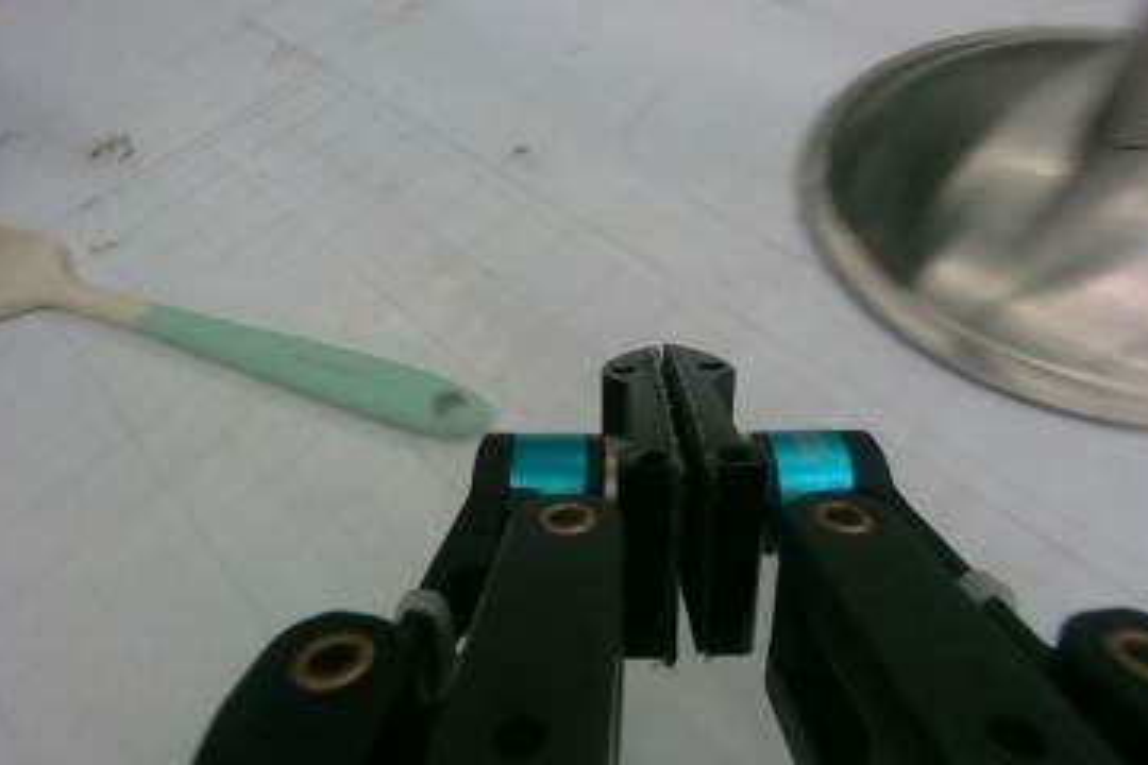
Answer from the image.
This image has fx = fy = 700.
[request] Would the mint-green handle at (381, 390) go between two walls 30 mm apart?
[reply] Yes.
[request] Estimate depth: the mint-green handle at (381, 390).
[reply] 170 mm.
